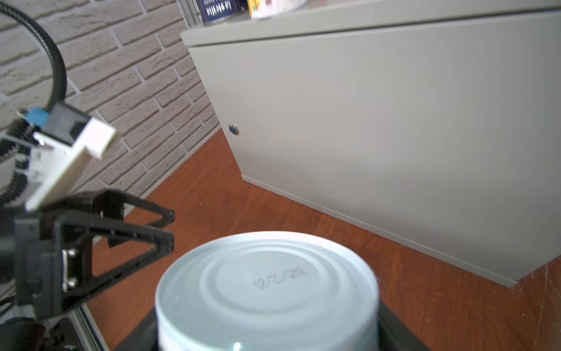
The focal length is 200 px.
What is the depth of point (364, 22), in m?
0.188
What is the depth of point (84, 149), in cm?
17.7
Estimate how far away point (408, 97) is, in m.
0.207
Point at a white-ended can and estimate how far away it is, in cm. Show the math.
Location: (261, 290)
Edge pixels: (156, 291), (378, 291)
Apparent span = 378 − 156 = 222 px
Physical span ≈ 8.0 cm
Distance = focal length × physical span ÷ apparent span = 200 × 8.0 ÷ 222 = 7.2 cm
